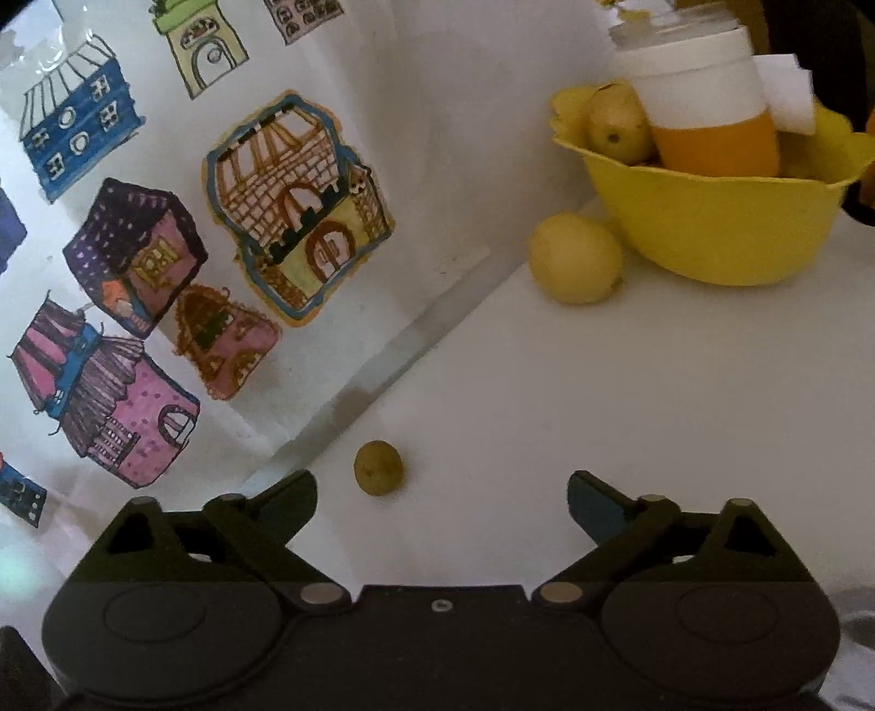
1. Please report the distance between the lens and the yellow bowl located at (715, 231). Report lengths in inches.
Its depth is about 6.4 inches.
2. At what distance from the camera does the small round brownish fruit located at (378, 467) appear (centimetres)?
The camera is 20.7 centimetres from the small round brownish fruit located at (378, 467).
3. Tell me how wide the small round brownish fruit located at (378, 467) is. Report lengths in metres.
Best guess: 0.027 metres.
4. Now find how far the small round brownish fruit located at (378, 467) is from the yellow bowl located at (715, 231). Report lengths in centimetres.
It comes to 21.3 centimetres.
